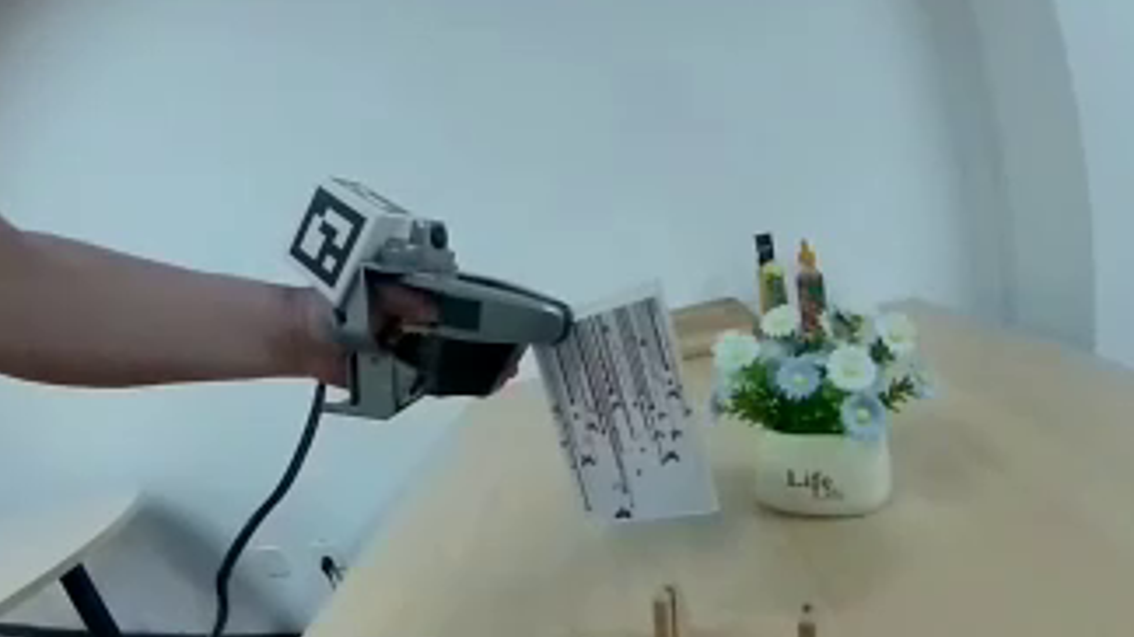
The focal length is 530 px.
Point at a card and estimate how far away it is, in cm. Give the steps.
Position in the image: (628, 428)
Edge pixels: (595, 310), (652, 519)
Size in the image = √((652 − 595)² + (519 − 310)²) = 217 px
Actual size ≈ 12.8 cm
Distance from the camera = focal length × actual size ÷ size in the image = 530 × 12.8 ÷ 217 = 31.3 cm
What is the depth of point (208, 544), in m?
1.45
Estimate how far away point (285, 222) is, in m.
1.12
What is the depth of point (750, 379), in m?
0.42
